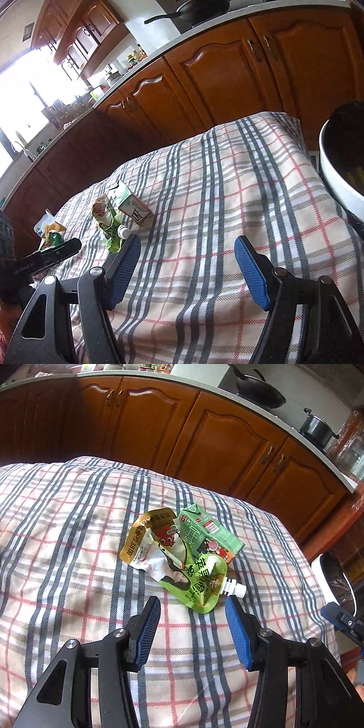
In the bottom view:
As far as I can tell, the wooden cabinets at (219, 445) are 73 centimetres from the camera.
The z-distance from the camera to pixel (283, 477) is 71 centimetres.
Along the camera's viewing axis, pixel (299, 648) is 6 centimetres out.
